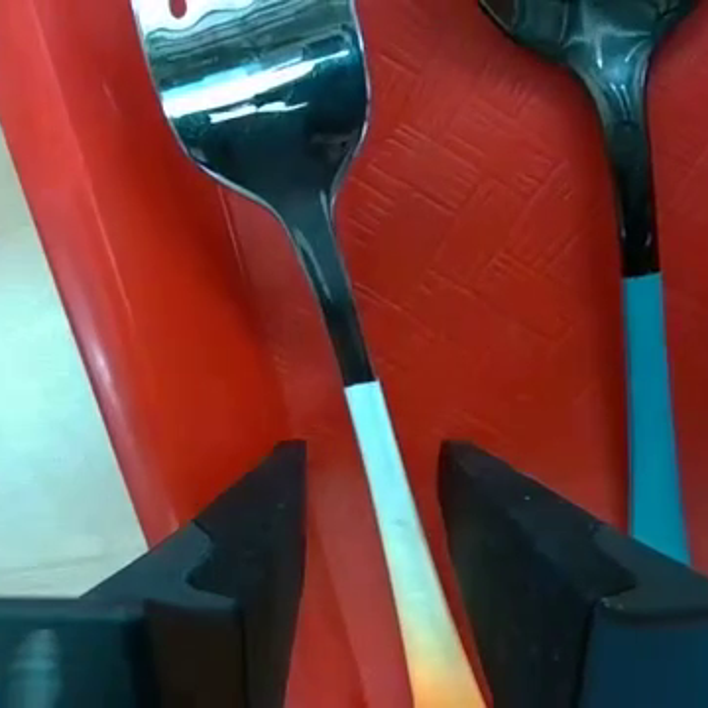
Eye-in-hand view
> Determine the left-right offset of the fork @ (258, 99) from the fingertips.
Left 18 mm
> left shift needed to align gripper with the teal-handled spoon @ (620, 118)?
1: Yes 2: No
2
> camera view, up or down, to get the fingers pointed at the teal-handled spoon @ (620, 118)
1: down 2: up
2
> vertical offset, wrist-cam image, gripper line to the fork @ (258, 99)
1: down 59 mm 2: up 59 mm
2
